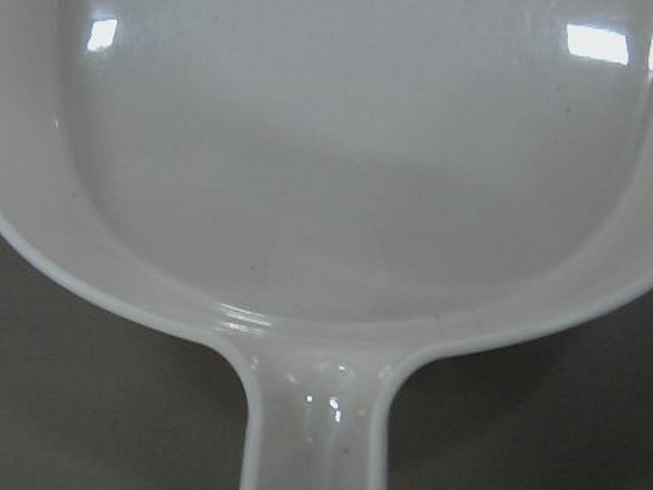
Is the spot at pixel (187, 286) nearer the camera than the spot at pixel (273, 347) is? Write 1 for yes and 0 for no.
0
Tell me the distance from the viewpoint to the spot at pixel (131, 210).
227 mm.
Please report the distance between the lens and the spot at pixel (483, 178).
227 mm.
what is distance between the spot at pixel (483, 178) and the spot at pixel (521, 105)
27 mm.
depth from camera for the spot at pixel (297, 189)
229 mm.
